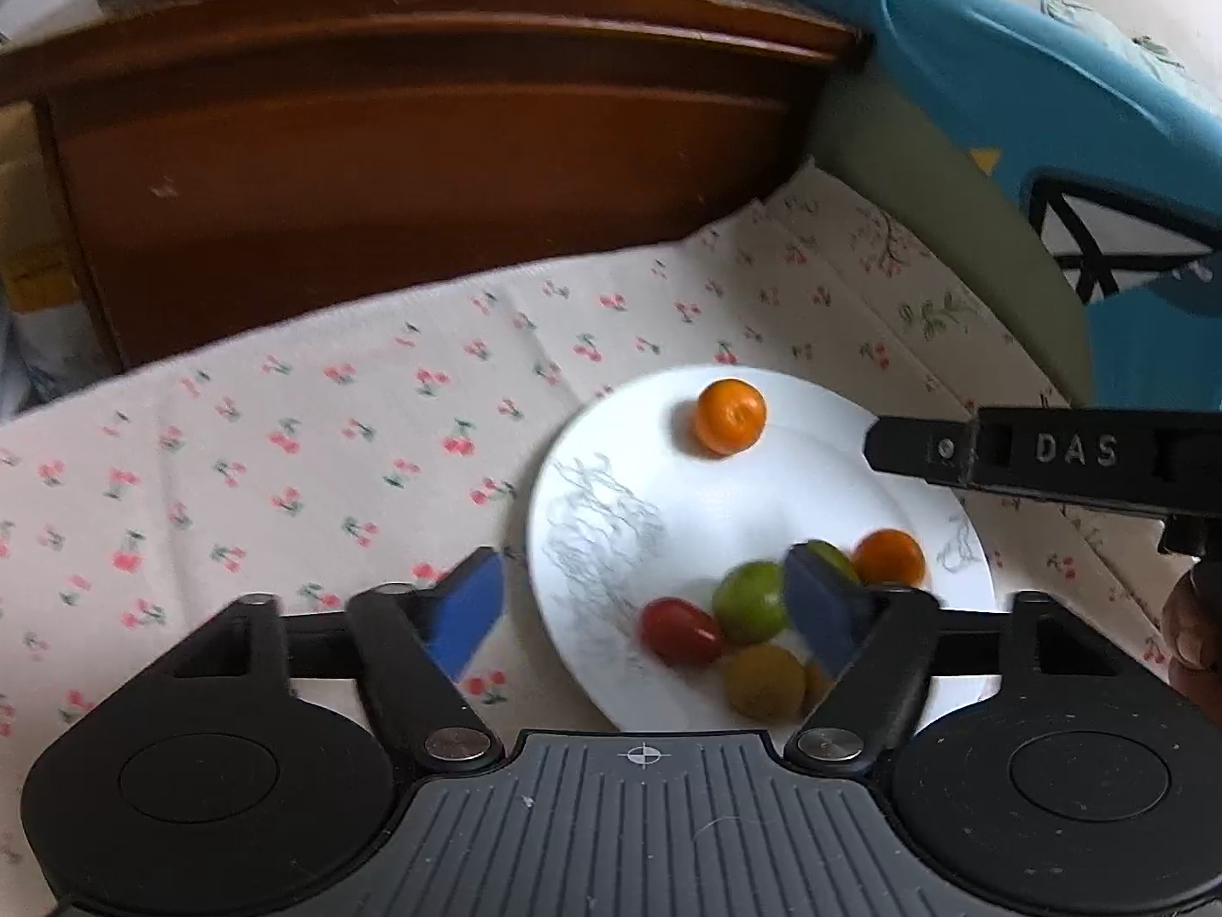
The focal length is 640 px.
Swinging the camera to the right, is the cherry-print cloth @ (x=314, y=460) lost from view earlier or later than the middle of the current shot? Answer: Earlier.
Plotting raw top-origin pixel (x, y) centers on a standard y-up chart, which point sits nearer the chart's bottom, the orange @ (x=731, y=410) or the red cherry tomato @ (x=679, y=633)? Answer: The orange.
